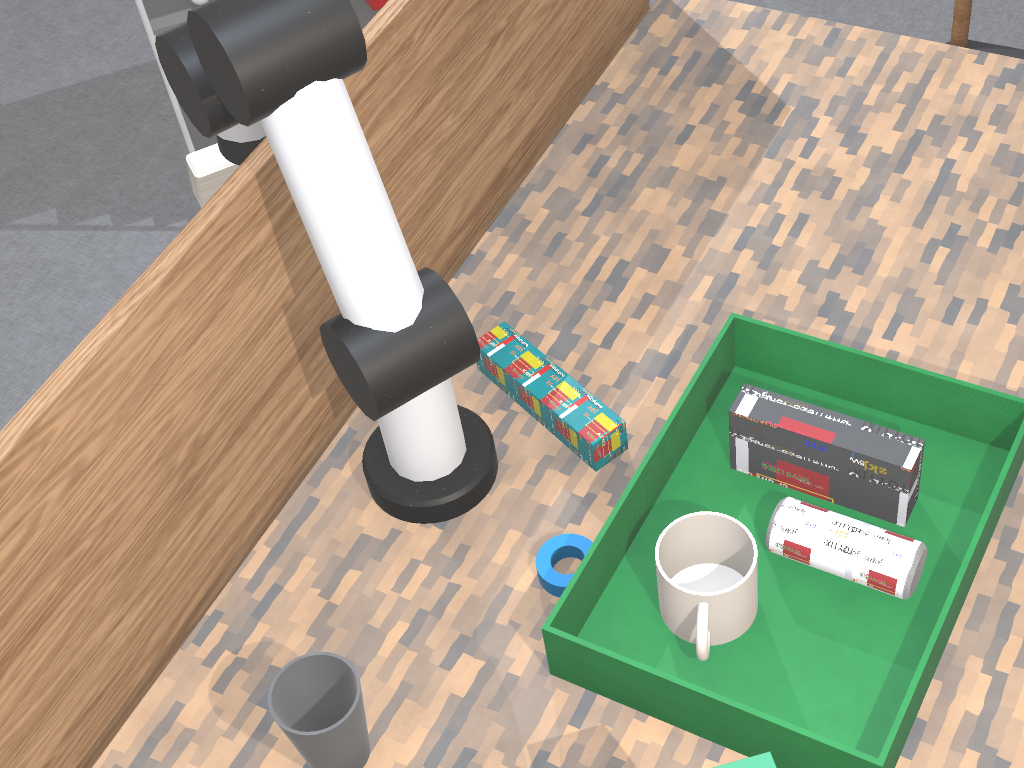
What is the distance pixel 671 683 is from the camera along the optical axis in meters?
1.270

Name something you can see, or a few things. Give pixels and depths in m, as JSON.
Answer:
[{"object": "box", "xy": [825, 454], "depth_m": 1.404}, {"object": "can", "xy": [846, 547], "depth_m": 1.360}]

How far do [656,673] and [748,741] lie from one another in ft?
0.311

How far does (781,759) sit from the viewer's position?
127.0 centimetres

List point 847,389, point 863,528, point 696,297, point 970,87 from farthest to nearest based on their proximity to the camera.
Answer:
point 970,87
point 696,297
point 847,389
point 863,528

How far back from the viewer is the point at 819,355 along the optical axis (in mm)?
1503

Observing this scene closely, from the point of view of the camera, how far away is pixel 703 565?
1.419 m

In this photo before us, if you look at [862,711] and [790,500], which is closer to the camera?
[862,711]

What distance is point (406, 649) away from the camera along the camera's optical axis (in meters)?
1.406

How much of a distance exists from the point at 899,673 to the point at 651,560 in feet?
0.801

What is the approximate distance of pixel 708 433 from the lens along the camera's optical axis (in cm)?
152.4

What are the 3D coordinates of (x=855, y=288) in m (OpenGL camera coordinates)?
(0.362, 0.101, -1.633)

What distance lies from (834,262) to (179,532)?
0.741m

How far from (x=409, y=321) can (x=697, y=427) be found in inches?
13.30

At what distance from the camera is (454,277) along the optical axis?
171.7cm

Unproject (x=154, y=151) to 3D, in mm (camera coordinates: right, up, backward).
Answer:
(-791, 514, -3429)

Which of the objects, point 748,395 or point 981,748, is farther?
point 748,395

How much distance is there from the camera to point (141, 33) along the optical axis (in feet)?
12.261
